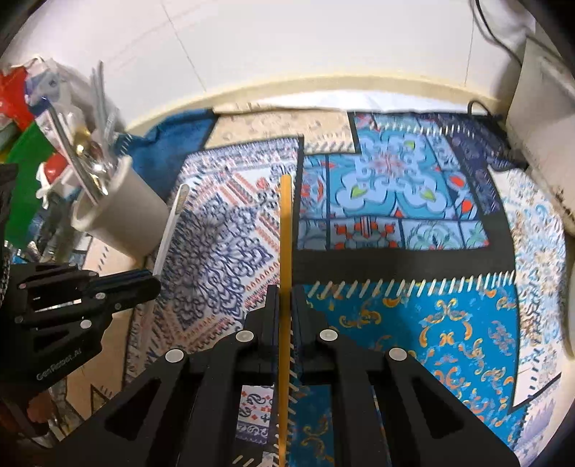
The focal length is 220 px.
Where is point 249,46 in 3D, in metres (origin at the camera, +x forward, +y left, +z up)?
(0.237, 0.052, 0.274)

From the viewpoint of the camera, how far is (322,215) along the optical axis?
20.3 centimetres

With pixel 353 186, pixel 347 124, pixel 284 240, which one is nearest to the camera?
pixel 284 240

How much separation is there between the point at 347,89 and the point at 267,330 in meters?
0.333

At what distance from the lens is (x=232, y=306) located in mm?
179

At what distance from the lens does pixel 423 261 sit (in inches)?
6.41

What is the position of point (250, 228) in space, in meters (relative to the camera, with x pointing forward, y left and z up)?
(0.212, 0.035, 0.005)

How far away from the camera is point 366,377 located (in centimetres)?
5.6

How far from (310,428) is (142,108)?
544 mm

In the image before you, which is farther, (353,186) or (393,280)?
(353,186)

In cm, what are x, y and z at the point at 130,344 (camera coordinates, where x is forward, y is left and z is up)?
(17.5, 17.0, -12.1)

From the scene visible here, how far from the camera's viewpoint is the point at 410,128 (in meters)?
0.238

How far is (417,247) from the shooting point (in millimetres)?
169

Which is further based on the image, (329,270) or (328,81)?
(328,81)

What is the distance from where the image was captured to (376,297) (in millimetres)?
158

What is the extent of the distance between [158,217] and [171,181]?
8.2 cm

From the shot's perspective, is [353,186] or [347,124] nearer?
[353,186]

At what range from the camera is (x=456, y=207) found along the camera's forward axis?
177 millimetres

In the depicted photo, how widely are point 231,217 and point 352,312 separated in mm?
147

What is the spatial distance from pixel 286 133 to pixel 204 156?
117 mm

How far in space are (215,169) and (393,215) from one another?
0.696 feet

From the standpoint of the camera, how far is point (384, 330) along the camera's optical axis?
0.146 meters

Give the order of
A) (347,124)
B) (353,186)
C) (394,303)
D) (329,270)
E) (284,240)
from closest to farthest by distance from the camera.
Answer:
1. (284,240)
2. (394,303)
3. (329,270)
4. (353,186)
5. (347,124)
